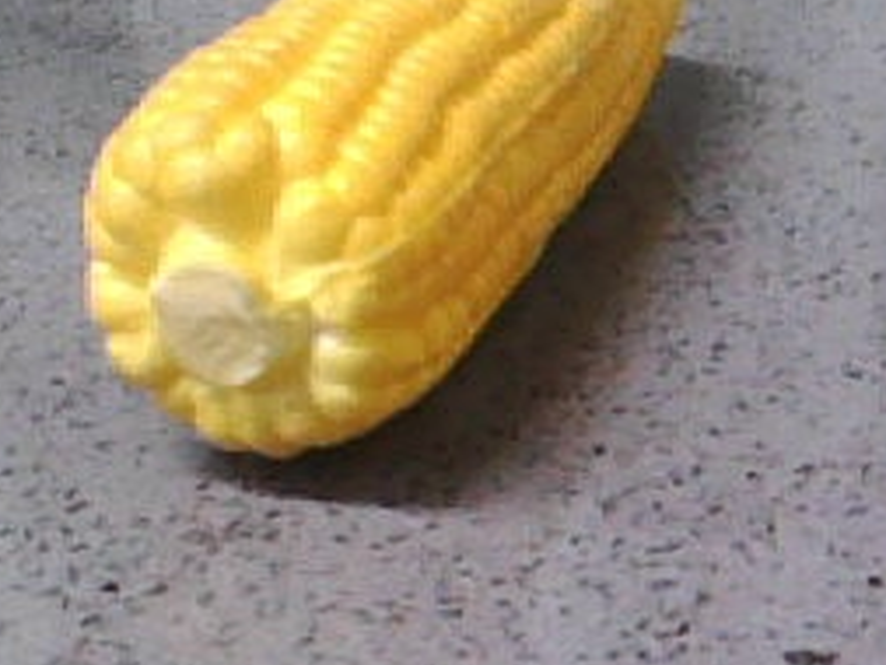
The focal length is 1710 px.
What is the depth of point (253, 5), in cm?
36.8
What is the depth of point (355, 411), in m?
0.214
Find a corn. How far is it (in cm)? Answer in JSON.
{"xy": [327, 197], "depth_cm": 20.1}
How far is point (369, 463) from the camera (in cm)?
23.3
